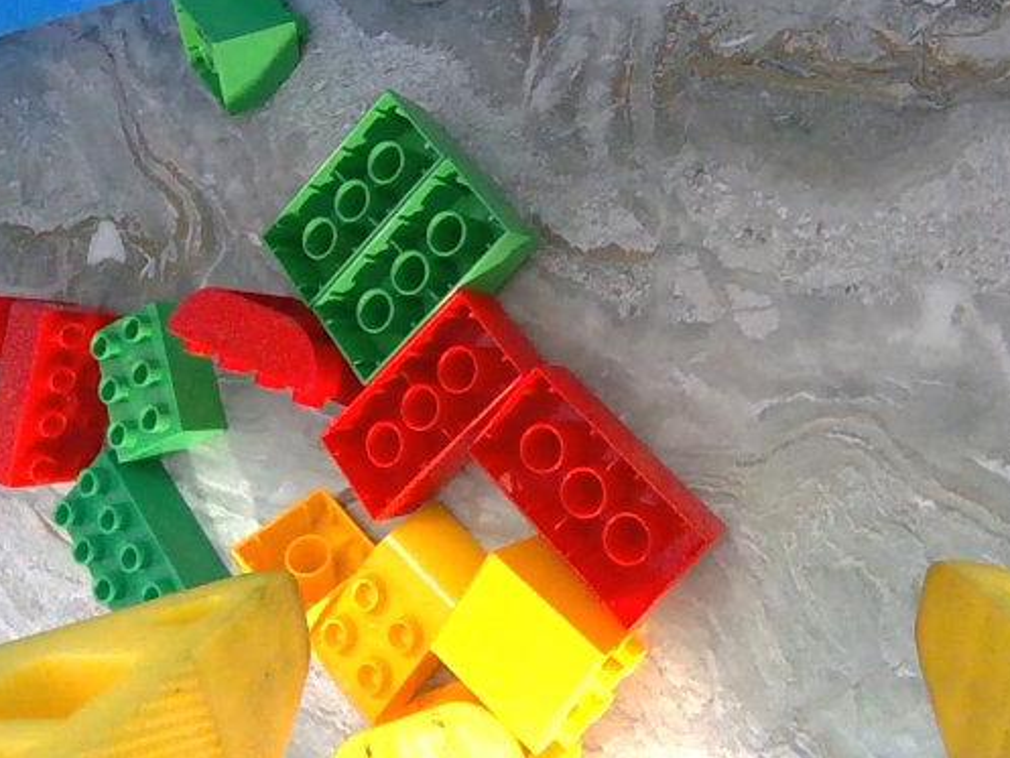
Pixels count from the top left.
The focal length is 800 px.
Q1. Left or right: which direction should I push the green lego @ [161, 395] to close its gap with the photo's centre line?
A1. right

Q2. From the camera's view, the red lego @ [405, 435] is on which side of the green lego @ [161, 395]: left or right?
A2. right

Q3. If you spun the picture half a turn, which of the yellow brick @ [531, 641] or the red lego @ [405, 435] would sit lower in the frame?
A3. the red lego

